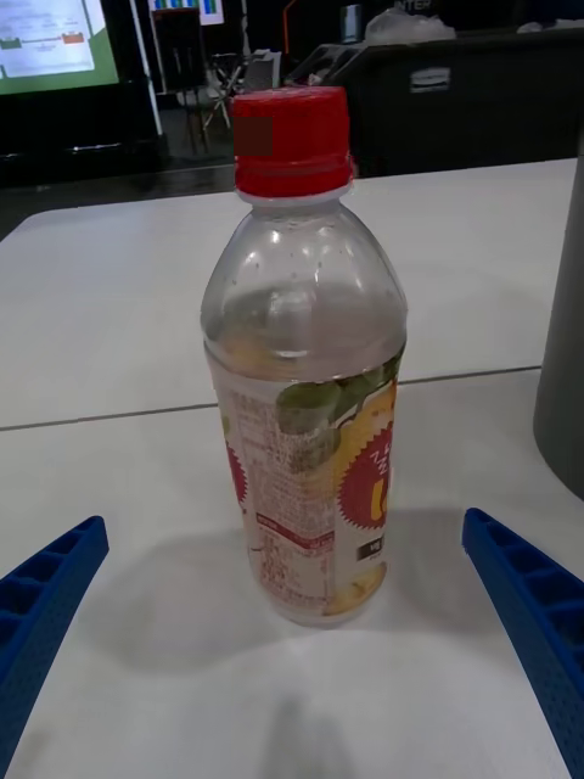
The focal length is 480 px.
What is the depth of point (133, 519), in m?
0.282
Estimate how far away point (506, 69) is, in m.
1.565
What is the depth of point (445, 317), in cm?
44.3
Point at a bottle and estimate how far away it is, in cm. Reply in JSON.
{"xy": [308, 366], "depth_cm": 13.7}
